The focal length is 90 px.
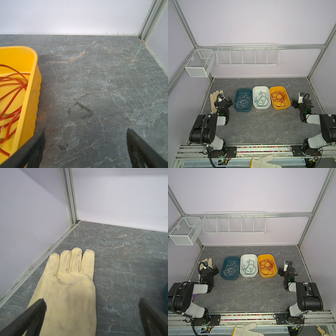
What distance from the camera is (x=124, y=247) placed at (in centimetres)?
30.0

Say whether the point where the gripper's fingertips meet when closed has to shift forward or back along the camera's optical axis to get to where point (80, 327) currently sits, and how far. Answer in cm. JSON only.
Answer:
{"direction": "forward", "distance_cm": 6.6}

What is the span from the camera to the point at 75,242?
0.345m

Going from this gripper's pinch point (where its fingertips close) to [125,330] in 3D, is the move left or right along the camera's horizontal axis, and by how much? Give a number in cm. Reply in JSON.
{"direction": "right", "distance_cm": 6.5}

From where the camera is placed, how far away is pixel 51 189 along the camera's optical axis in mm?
352

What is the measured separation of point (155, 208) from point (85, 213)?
294 mm

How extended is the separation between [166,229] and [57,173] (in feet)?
1.539

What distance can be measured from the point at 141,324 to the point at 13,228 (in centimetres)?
35.5

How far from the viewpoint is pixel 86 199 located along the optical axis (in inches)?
16.82

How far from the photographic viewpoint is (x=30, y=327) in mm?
82

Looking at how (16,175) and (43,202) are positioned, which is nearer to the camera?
(16,175)

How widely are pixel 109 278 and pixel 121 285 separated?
3.0 centimetres

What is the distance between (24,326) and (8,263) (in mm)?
258

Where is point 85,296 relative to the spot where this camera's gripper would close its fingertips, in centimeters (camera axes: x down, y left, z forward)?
(3.5, 0.2, 9.9)

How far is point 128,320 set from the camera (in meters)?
0.165

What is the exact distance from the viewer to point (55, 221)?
403 mm

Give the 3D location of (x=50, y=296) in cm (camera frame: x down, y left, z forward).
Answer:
(8.7, 7.0, 20.7)

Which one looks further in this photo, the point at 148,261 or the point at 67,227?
the point at 67,227

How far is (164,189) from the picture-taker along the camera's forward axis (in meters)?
0.298

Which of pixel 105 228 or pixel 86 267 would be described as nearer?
pixel 86 267

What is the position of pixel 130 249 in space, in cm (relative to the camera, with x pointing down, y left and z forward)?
(-0.7, -14.9, 29.0)

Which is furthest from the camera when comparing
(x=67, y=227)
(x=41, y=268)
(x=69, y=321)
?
(x=67, y=227)

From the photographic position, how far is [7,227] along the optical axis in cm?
25.3

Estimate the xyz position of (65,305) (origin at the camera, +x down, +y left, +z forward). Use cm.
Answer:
(9.7, 3.5, 18.9)

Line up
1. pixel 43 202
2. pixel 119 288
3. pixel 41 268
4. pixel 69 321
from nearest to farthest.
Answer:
pixel 69 321, pixel 119 288, pixel 41 268, pixel 43 202

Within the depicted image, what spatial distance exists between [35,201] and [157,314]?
1.213 ft

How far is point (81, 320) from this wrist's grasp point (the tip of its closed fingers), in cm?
9.6
